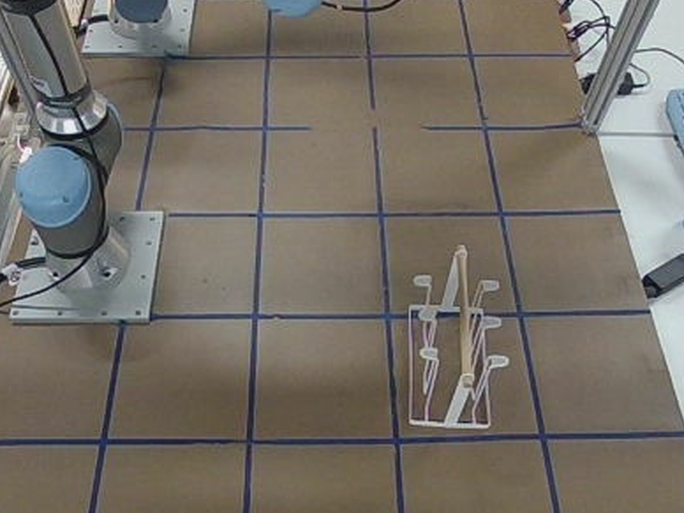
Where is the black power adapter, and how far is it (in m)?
(654, 282), 1.274 m
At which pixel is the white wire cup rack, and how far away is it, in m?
(448, 339), 1.143 m
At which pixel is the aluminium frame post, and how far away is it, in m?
(646, 11), 1.155 m
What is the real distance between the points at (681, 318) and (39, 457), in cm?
119.5
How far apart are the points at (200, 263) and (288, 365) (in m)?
0.284
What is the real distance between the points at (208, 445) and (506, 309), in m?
0.583
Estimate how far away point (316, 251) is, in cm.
125.7
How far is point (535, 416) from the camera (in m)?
1.081
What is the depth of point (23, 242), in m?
1.262
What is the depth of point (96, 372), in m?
1.126
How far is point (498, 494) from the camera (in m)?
1.015
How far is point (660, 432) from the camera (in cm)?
106.2
